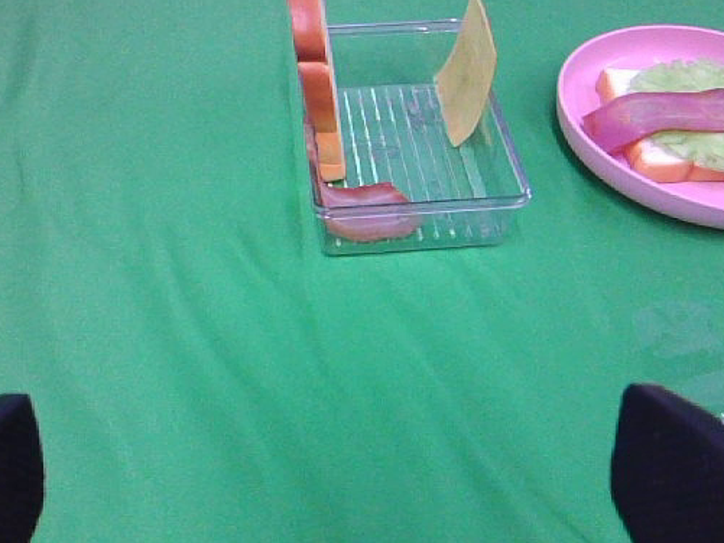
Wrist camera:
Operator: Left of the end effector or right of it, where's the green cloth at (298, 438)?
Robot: left
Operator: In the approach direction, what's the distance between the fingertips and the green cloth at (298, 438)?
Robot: 21.9cm
